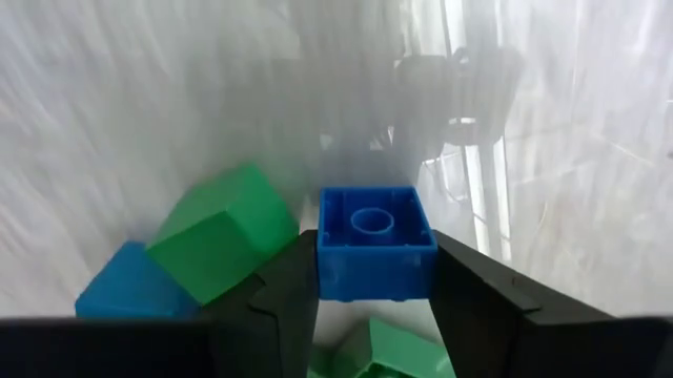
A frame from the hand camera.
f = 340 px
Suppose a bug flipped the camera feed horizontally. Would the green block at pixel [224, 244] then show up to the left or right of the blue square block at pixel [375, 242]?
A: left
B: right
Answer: B: right
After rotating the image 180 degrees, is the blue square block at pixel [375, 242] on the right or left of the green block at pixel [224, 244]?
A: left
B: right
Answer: A: left
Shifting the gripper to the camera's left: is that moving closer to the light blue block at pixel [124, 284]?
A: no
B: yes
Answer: B: yes
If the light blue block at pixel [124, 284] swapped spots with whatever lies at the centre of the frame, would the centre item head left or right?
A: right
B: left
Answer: B: left
